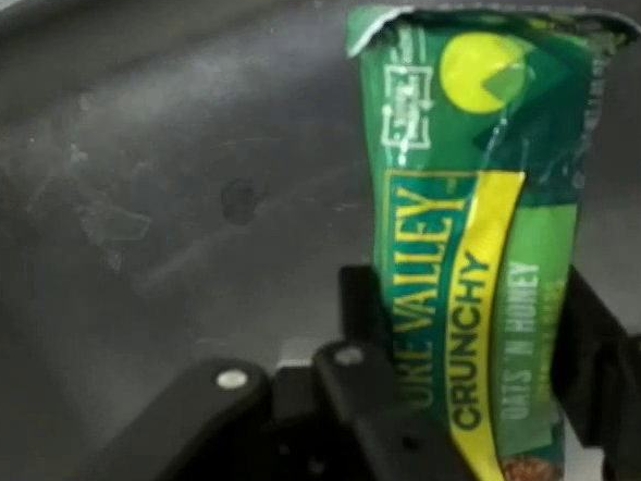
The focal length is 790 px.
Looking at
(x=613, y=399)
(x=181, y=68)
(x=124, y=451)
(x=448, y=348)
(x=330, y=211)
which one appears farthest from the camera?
(x=330, y=211)

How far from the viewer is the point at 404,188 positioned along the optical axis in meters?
0.138

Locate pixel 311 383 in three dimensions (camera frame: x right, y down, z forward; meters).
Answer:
(-0.001, 0.023, 0.129)

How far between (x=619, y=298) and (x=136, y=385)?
0.833ft

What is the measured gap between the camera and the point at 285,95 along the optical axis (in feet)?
1.177

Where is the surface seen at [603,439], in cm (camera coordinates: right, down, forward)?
(4.8, 3.3, 13.5)

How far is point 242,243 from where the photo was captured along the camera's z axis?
39.3cm

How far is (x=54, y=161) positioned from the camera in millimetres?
380

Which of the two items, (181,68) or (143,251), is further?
(143,251)

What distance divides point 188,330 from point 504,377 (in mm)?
288

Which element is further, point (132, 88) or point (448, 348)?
point (132, 88)

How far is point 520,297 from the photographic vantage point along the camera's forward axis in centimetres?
14.4

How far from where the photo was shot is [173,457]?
0.335 ft

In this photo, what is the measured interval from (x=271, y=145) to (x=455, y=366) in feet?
0.775

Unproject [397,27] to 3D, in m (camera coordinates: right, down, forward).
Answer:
(0.013, -0.035, 0.130)

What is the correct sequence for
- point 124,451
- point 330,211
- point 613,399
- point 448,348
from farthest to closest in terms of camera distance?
point 330,211 > point 448,348 > point 613,399 > point 124,451

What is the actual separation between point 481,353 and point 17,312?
0.305 meters

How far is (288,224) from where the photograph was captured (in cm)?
38.7

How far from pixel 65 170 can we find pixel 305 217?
0.118 m

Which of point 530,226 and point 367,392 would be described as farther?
point 530,226

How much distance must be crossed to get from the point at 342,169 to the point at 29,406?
0.618 ft

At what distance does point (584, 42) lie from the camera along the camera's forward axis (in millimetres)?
129

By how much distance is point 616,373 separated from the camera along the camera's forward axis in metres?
0.125
